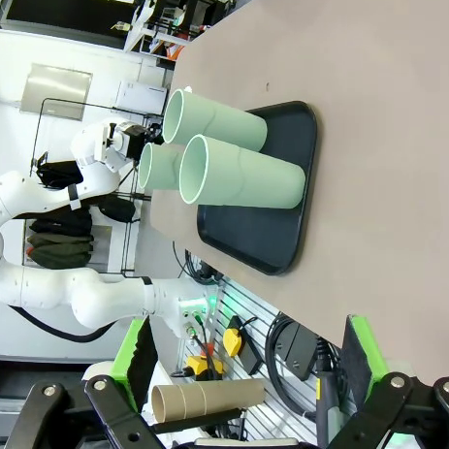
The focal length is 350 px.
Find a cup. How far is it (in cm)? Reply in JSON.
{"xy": [192, 114], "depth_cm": 49.7}
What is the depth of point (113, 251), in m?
4.176
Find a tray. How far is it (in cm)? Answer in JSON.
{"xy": [261, 238], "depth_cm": 56.7}
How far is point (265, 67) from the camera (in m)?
0.603
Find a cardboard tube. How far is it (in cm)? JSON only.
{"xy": [203, 398], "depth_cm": 67.0}
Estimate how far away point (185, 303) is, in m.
0.965
